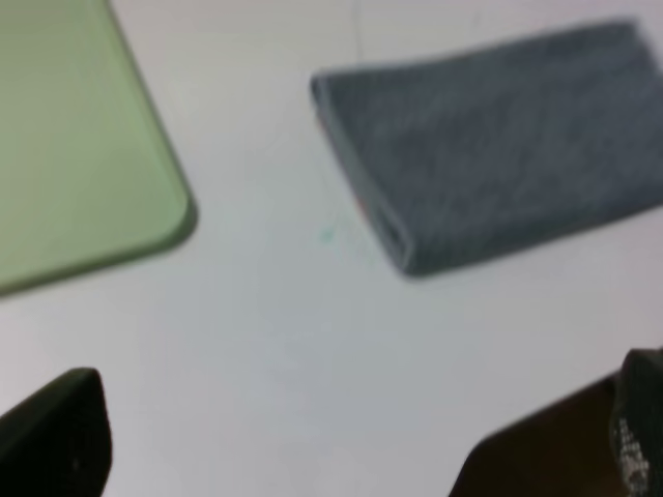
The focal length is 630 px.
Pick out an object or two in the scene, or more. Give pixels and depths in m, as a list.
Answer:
- green tray (73, 136): 0.436 m
- towel (497, 136): 0.471 m

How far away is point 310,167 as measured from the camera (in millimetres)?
453

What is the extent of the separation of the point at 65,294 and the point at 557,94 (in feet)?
1.28

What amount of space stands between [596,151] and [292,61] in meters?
0.24

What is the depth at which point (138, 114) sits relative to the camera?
455 mm

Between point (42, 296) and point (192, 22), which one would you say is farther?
point (192, 22)

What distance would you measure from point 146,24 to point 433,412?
0.37 meters

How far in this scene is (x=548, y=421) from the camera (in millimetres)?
383

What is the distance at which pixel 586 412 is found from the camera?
0.39m

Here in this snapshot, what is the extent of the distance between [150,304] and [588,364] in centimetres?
27.3

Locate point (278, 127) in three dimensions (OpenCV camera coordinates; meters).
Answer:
(-0.039, -0.088, 0.470)

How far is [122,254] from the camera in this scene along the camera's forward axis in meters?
0.39

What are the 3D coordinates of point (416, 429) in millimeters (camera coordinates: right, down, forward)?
(49, 105, 360)

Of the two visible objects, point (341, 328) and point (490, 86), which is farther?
point (490, 86)

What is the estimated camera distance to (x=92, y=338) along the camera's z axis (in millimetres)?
363

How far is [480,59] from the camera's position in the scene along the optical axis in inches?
20.15

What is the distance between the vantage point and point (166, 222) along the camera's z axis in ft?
1.34

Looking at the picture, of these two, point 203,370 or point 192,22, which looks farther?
point 192,22
